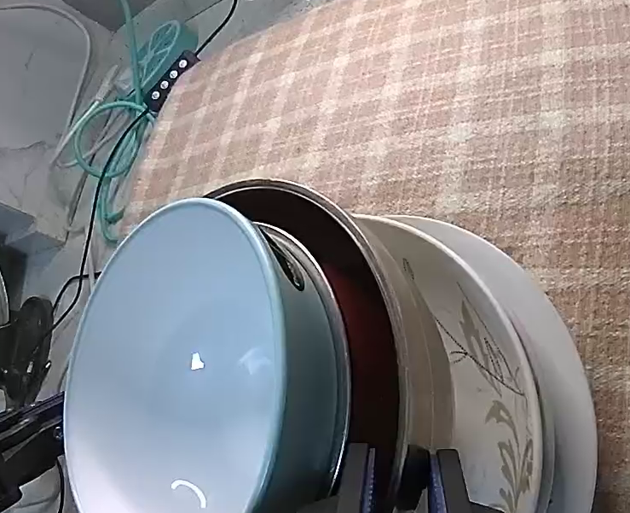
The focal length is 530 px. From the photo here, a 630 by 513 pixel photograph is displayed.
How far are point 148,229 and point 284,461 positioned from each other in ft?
0.294

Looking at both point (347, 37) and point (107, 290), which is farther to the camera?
point (347, 37)

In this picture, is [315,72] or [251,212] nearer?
[251,212]

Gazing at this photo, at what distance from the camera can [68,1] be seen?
618mm

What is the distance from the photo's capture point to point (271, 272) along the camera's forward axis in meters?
0.116

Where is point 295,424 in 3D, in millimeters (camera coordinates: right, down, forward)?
(-4, 34, 104)

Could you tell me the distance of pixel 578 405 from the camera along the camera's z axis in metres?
0.150

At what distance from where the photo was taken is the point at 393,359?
119 mm

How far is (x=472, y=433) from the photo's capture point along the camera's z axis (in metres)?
0.166

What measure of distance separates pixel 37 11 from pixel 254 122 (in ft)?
1.551

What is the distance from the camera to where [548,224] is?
0.679ft

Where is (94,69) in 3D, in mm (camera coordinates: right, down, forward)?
(-313, -266, 659)

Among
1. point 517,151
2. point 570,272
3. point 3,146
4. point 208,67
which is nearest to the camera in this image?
point 570,272

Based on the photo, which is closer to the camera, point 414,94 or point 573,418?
point 573,418

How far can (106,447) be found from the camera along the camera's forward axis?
0.159 metres

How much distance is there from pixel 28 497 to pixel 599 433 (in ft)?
1.938

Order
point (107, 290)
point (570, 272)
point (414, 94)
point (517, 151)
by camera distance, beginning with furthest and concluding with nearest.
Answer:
point (414, 94), point (517, 151), point (570, 272), point (107, 290)

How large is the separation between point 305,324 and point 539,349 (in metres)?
0.095

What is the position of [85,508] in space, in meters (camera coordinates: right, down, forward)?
(-0.078, 0.078, 0.146)

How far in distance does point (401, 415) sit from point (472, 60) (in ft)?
0.726

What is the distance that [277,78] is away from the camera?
37.4 centimetres

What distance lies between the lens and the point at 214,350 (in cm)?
15.2

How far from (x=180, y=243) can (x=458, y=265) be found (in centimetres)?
9.0
